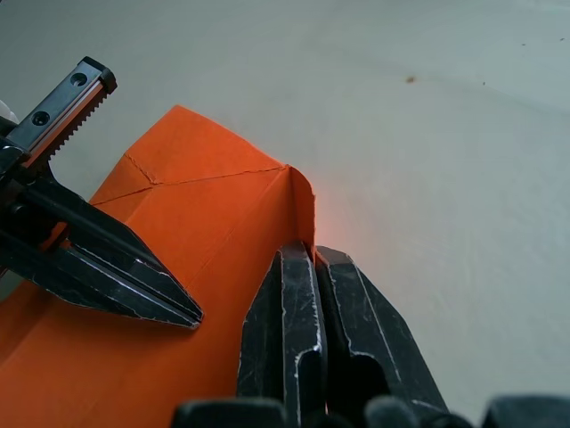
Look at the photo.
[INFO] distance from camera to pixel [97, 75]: 128 mm
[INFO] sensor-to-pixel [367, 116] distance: 147 mm
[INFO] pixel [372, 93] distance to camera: 152 mm
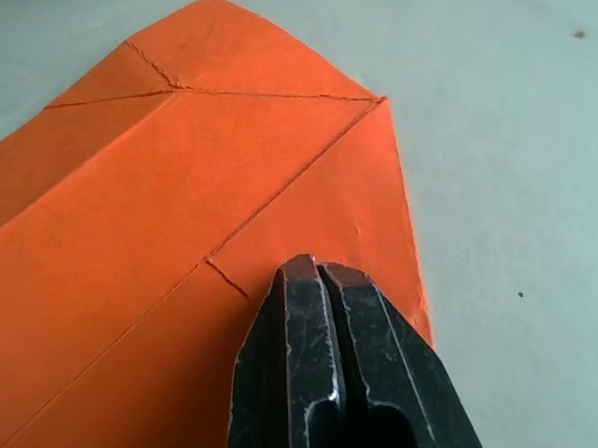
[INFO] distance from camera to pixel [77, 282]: 101 mm
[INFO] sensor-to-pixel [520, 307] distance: 106 mm
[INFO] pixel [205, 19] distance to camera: 151 mm
